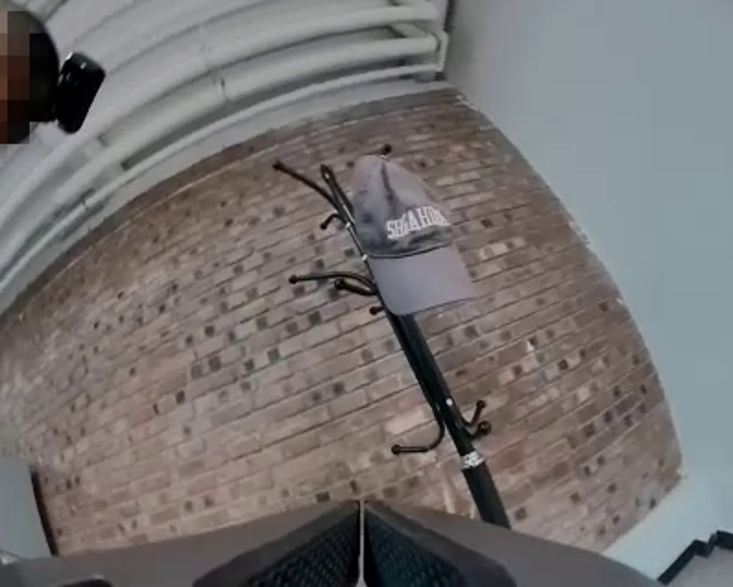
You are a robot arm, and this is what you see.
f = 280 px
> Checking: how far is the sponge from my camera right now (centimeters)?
sponge not visible
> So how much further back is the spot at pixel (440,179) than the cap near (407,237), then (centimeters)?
79.2
